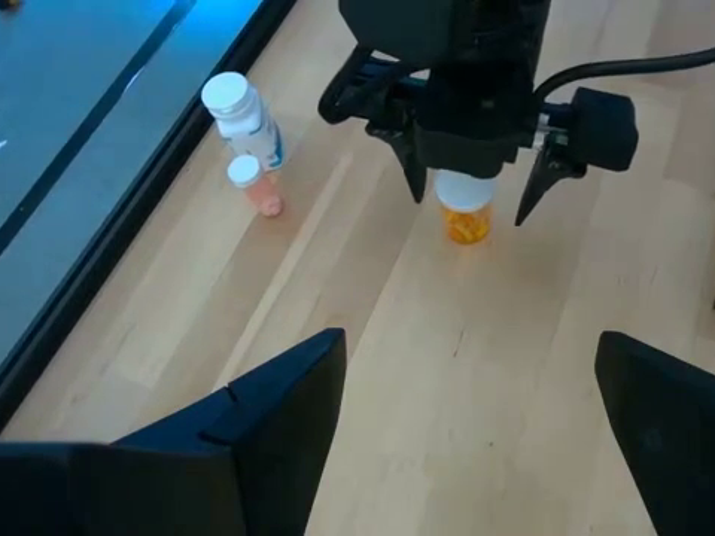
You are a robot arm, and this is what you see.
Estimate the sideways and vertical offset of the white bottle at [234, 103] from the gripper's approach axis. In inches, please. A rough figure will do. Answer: 7 in to the left, 2 in up.
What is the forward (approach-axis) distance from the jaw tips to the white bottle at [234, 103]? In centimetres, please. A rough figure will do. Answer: ~31 cm.
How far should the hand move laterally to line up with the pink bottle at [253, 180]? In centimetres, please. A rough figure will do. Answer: 15 cm to the left.
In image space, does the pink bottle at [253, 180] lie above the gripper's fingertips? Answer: Yes.
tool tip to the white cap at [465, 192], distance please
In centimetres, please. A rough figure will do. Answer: ~25 cm.
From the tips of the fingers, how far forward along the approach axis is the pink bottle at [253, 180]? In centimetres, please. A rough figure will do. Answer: ~29 cm.
